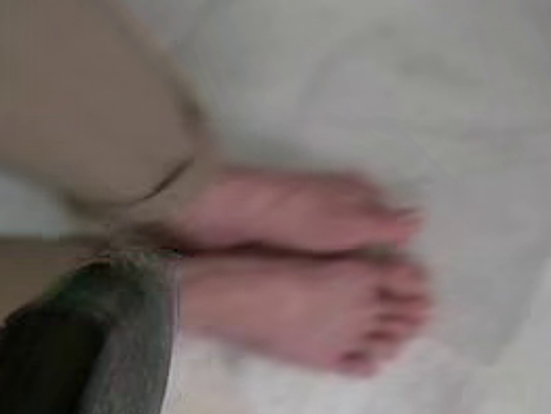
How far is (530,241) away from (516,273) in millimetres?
26

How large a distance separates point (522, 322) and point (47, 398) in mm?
609

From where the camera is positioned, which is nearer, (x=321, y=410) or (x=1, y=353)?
(x=1, y=353)

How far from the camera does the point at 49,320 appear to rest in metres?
0.078

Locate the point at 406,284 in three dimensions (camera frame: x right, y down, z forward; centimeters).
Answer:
(10.0, 5.8, 65.4)

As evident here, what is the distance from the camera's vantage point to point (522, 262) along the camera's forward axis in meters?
0.644

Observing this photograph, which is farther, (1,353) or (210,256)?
(210,256)

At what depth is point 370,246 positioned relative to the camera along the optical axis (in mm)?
650

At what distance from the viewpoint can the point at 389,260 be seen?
2.158 feet

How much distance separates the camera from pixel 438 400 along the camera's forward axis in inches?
25.66

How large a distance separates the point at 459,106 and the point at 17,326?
2.071ft

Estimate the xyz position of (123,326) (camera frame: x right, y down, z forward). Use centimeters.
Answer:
(-1.4, 1.1, 8.0)

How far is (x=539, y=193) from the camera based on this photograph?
2.124 ft

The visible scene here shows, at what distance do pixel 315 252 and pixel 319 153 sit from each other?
0.096m

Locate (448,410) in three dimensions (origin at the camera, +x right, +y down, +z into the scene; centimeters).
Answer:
(13.1, 15.4, 64.8)

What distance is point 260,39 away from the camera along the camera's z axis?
76.5 cm

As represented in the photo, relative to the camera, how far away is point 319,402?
0.682 metres

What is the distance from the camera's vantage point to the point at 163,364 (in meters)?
0.102

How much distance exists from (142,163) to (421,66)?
0.271 meters
